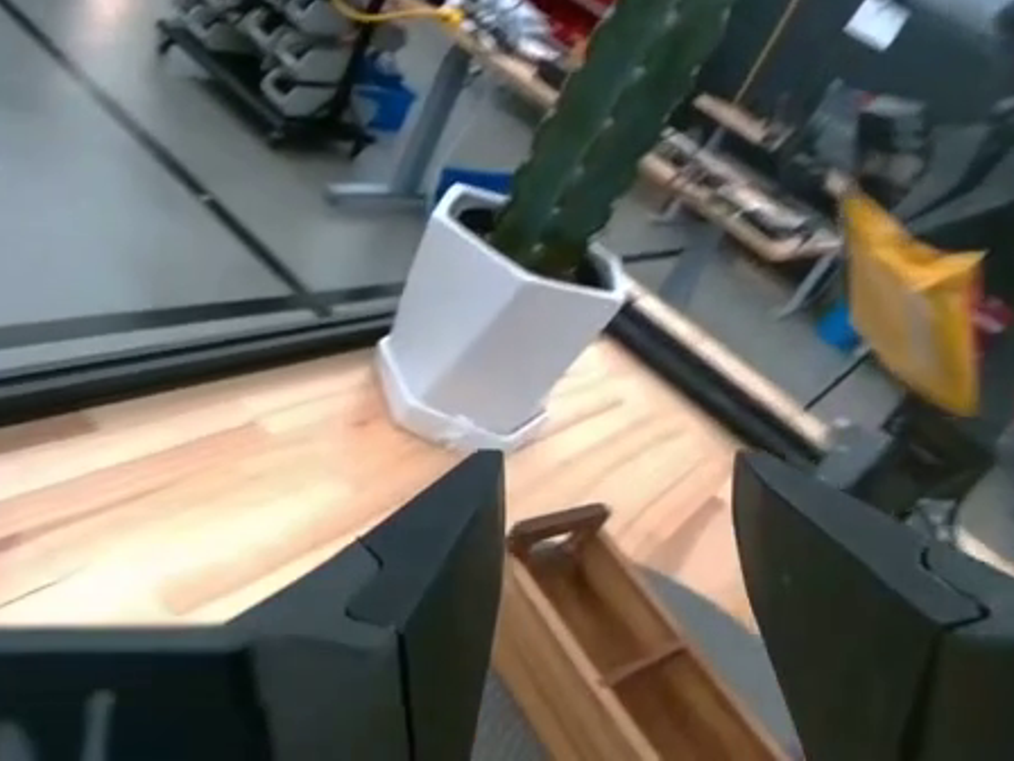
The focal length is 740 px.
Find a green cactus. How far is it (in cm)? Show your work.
Pixel: (657, 35)
Edge pixels: (577, 70), (665, 122)
Apparent size = √((665 − 577)² + (122 − 70)²) = 102 px
Real size ≈ 5.8 cm
Depth = focal length × real size ÷ apparent size = 740 × 5.8 ÷ 102 = 42.1 cm
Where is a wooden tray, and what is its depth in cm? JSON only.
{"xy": [612, 691], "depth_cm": 34.4}
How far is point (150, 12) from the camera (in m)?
3.482
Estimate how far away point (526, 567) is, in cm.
38.3
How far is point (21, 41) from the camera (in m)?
2.617
